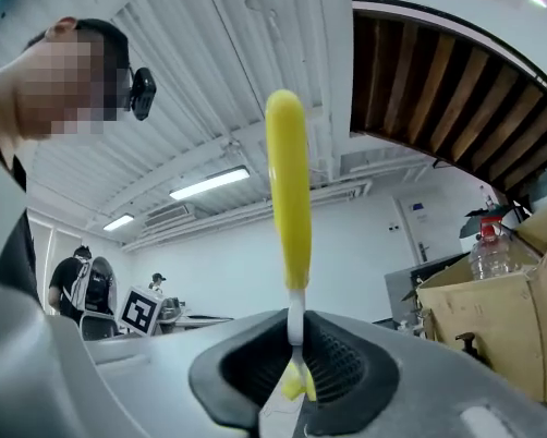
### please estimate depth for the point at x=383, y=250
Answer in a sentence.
The point at x=383, y=250 sits 2.244 m from the camera.

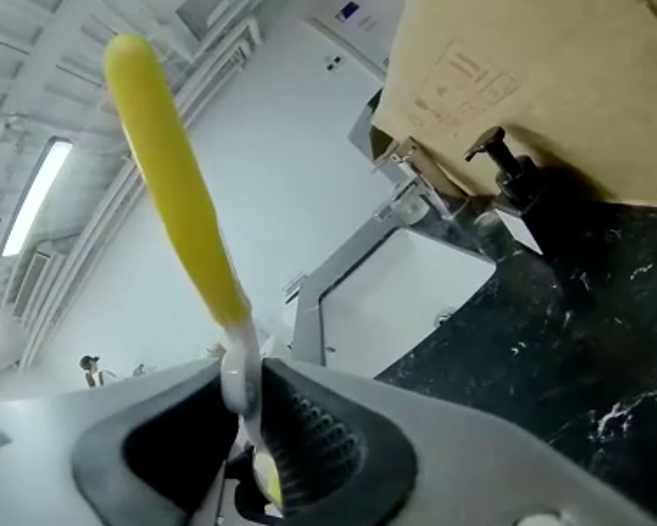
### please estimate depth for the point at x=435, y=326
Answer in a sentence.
The point at x=435, y=326 sits 0.356 m from the camera.

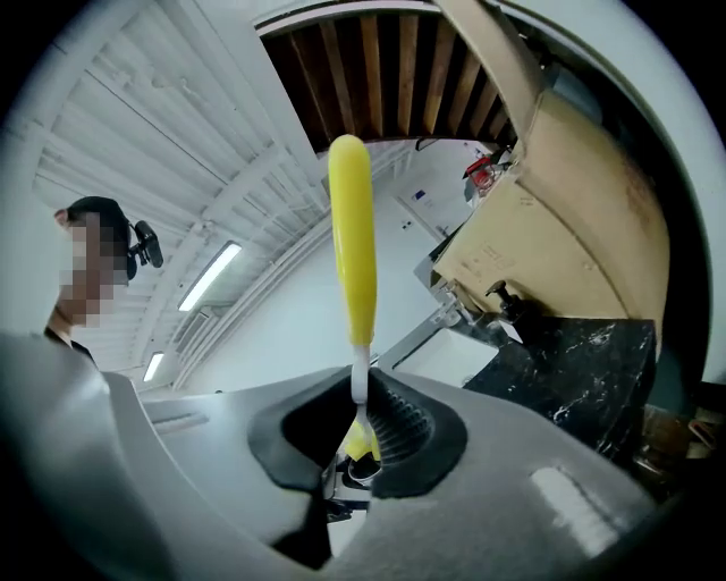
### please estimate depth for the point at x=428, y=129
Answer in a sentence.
The point at x=428, y=129 sits 1.394 m from the camera.

